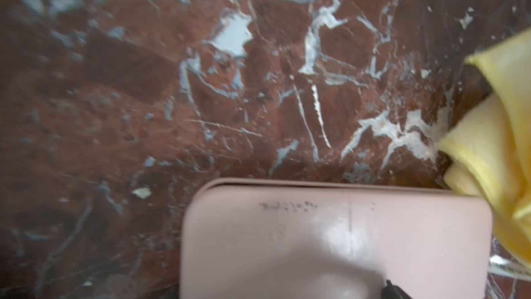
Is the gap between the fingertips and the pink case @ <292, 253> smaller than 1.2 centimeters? no
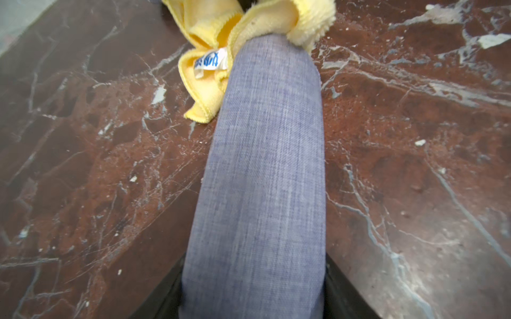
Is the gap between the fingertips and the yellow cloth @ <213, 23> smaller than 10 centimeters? no
